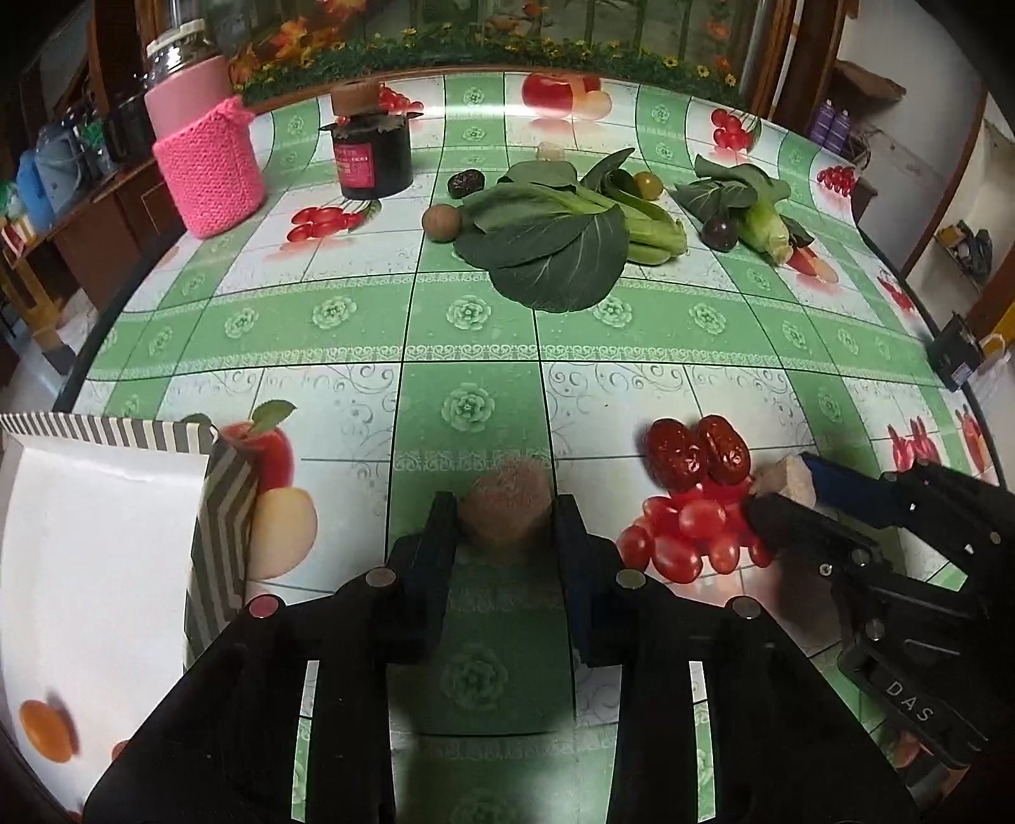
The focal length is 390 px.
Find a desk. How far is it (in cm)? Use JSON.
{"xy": [470, 329], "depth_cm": 17.1}
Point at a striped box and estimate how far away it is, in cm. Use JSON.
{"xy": [219, 508], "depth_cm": 9.5}
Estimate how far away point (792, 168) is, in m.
0.308
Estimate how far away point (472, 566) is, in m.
0.118
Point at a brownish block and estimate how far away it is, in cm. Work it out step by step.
Pixel: (506, 508)
Edge pixels: (478, 547), (544, 466)
Size in pixels = √((544 - 478)² + (547 - 466)²) = 104 px
Real size ≈ 3.3 cm
Distance = focal length × real size / size in pixels = 390 × 3.3 / 104 = 12.4 cm
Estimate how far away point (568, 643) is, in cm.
10.6
